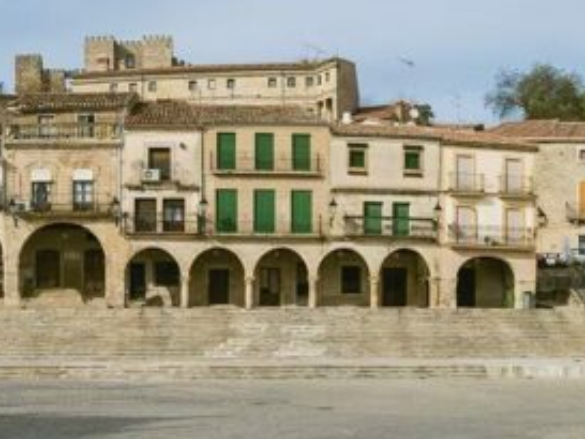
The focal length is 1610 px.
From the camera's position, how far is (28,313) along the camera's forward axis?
47.7 metres

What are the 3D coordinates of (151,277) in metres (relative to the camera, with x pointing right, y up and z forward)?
(-5.06, -2.06, 57.64)

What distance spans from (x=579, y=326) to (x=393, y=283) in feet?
45.3

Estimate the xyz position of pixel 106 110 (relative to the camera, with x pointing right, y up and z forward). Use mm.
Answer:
(-6840, 4001, 58760)

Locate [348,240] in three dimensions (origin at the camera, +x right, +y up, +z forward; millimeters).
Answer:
(1940, -737, 56894)

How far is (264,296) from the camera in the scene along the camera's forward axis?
58853 mm

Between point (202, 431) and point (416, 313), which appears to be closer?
point (202, 431)

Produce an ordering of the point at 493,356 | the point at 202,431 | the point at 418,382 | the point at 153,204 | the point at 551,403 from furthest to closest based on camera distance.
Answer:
the point at 153,204, the point at 493,356, the point at 418,382, the point at 551,403, the point at 202,431

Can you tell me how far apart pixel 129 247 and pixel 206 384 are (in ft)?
73.8

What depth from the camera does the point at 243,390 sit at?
3096cm

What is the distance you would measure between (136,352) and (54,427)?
21960 millimetres

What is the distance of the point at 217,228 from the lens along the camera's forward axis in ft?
184

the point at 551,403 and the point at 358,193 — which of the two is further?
the point at 358,193

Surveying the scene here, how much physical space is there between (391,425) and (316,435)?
1915 millimetres

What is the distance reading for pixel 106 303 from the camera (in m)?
55.2

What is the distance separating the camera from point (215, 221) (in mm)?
56097

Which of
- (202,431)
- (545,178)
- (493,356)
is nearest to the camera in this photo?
(202,431)

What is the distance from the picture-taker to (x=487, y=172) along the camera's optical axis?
59.1 metres

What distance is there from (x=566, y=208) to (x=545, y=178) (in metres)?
1.87

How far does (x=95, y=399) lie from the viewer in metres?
28.5

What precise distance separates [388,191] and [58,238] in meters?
11.8

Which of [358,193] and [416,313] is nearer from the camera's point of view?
[416,313]

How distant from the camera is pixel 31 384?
33953 mm
